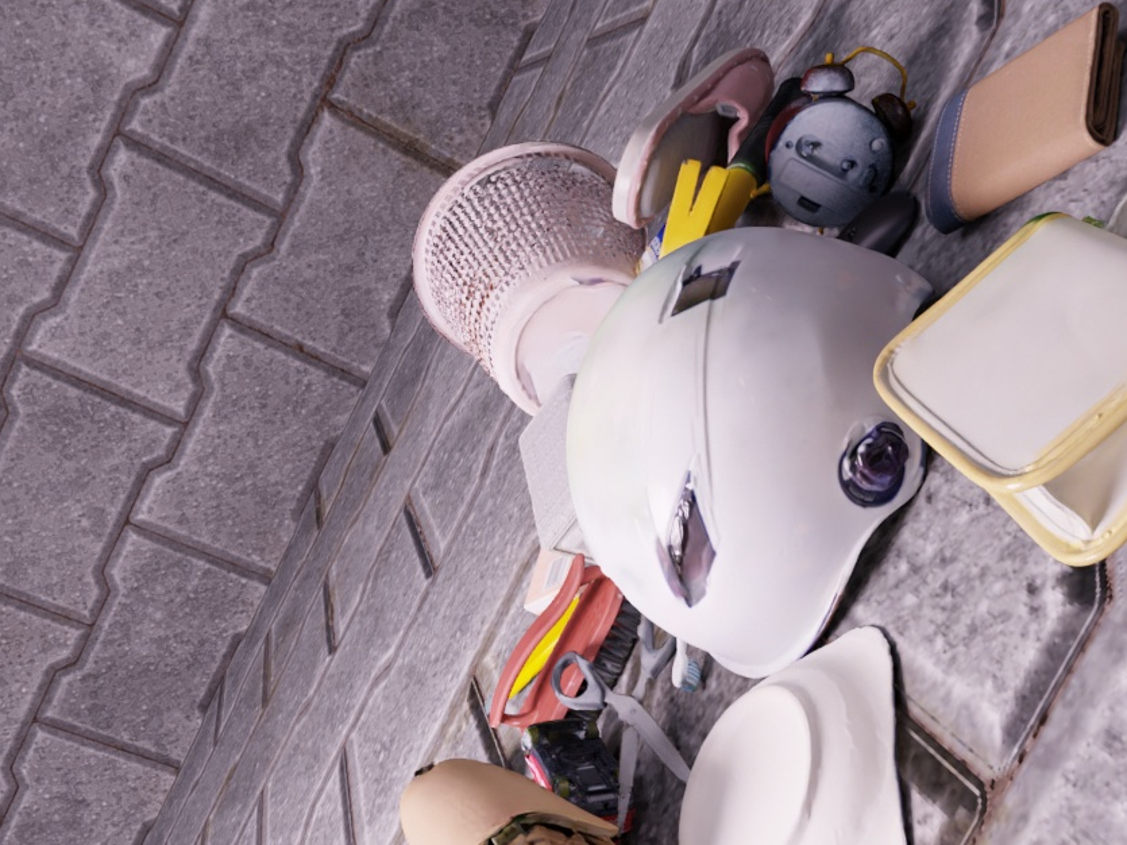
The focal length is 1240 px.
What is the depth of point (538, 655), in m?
1.002
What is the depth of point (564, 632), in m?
0.846
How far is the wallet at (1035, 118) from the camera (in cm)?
66.5
